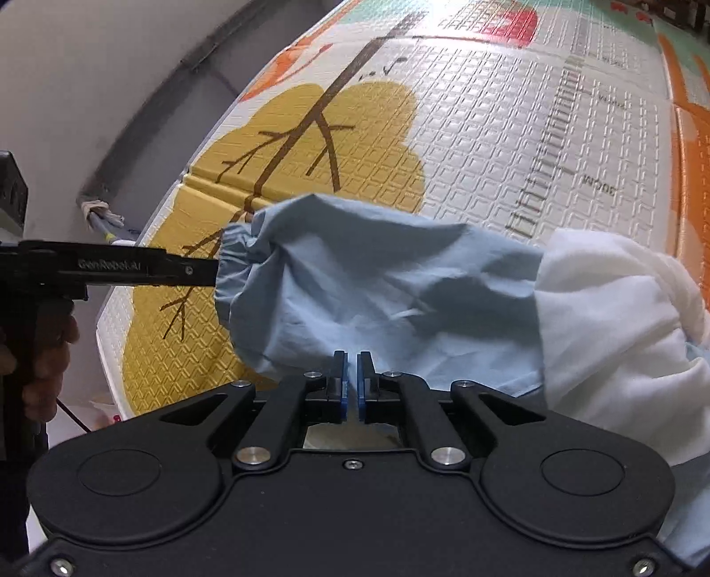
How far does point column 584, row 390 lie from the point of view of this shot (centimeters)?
11.7 cm.

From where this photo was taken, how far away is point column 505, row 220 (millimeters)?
The camera is 203 mm from point column 505, row 220.

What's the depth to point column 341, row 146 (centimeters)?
That's 28.7 cm.

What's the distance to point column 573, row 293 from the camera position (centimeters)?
The depth is 13.0 cm.

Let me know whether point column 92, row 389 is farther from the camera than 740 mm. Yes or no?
Yes.

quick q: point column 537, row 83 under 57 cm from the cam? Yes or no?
Yes.

